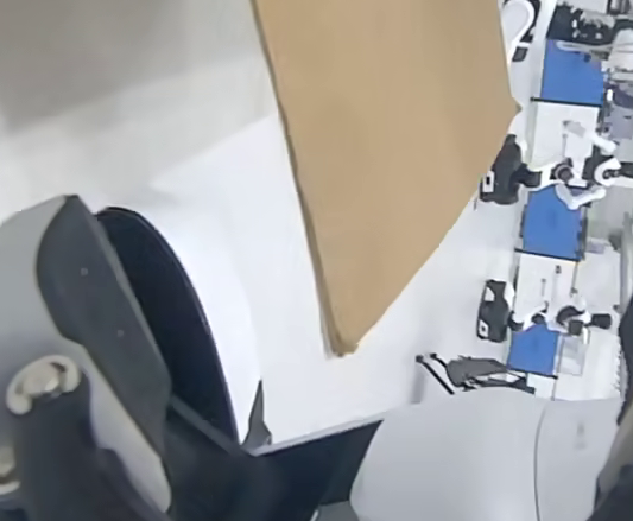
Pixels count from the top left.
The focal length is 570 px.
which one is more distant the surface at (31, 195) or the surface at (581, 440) surface at (581, 440)
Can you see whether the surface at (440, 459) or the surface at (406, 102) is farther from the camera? surface at (440, 459)
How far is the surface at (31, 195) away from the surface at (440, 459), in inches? 15.7
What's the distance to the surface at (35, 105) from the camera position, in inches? 10.5
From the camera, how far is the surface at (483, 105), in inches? 11.6
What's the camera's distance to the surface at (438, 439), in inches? 20.8
